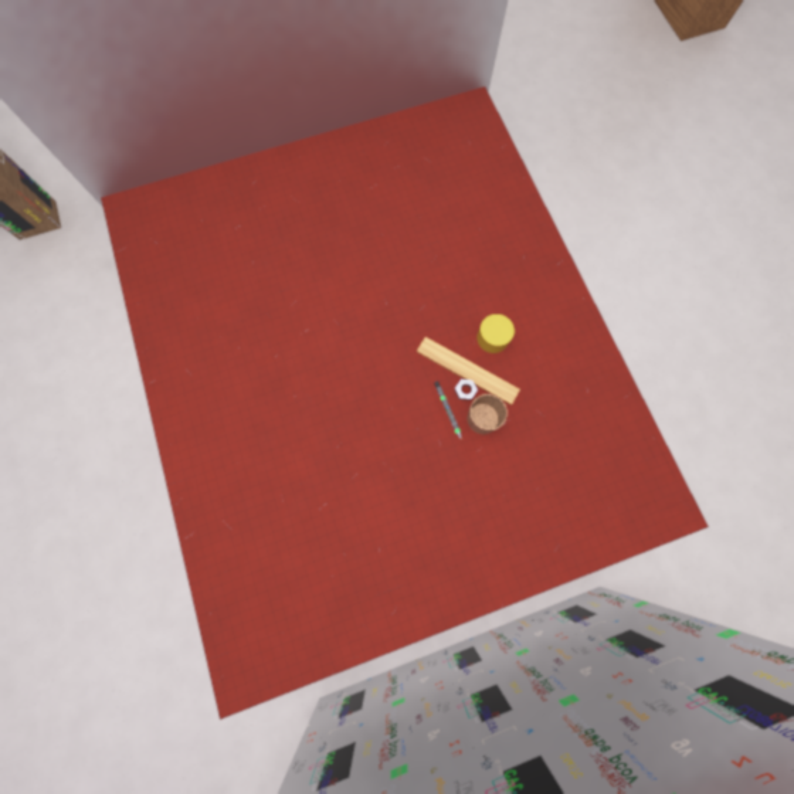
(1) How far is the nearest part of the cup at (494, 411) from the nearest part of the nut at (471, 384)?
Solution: around 0.4 in
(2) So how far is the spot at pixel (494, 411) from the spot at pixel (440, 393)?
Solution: around 3.9 in
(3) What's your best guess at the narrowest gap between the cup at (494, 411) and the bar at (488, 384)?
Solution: around 0.8 in
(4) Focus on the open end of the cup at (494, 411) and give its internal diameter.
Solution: around 2.2 in
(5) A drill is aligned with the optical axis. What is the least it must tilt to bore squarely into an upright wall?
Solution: around 75 degrees
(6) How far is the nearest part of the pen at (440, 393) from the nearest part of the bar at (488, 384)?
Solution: around 1.1 in
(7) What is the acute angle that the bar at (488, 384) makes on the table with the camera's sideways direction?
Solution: around 31 degrees
